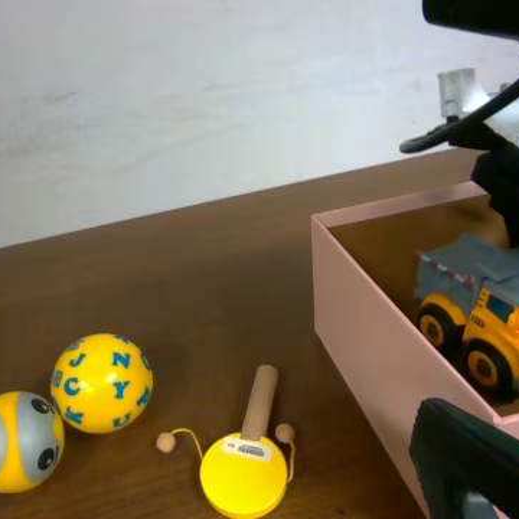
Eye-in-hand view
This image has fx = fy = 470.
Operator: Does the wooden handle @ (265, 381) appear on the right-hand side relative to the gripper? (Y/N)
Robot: Y
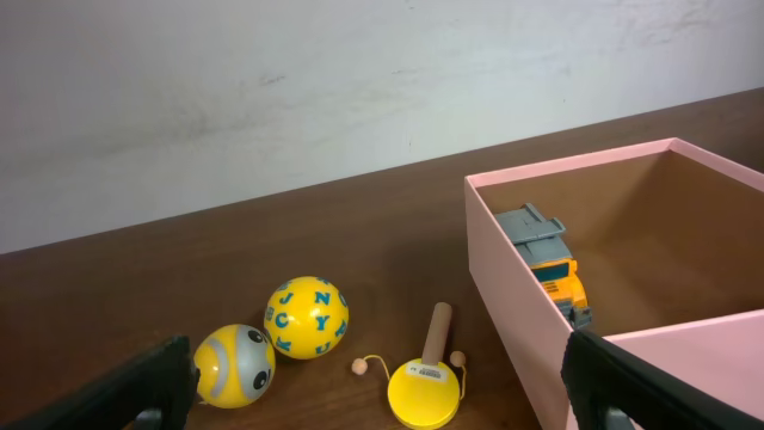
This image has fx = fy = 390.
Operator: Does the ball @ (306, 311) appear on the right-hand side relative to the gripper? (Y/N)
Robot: N
